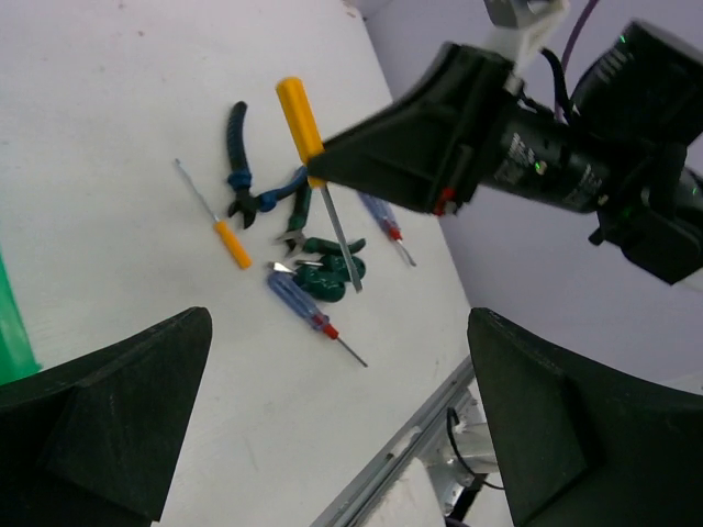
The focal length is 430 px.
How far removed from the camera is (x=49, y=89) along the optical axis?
0.32 m

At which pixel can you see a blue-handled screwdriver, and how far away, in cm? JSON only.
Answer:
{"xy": [294, 298], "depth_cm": 44.3}

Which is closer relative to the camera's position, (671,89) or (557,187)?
(671,89)

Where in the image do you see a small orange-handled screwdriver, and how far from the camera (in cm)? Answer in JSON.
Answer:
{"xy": [232, 245], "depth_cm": 40.4}

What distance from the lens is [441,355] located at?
0.68 metres

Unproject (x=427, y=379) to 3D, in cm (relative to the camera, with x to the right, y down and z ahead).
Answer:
(10.6, 16.0, 62.3)

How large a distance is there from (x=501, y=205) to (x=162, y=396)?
30.89 inches

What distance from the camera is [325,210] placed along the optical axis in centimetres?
54.9

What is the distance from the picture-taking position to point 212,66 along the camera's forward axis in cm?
46.6

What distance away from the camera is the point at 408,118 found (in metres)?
0.25

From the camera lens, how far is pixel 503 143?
0.838ft

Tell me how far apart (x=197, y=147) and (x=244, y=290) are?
14.6 cm

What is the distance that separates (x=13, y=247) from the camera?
0.894ft

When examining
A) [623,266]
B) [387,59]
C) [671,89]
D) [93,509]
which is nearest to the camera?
[93,509]

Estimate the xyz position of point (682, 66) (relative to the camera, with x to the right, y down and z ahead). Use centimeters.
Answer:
(17.3, -10.7, 22.4)

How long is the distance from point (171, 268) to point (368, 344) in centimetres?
26.4

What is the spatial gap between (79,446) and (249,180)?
377 mm

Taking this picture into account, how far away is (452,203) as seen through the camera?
0.27 meters
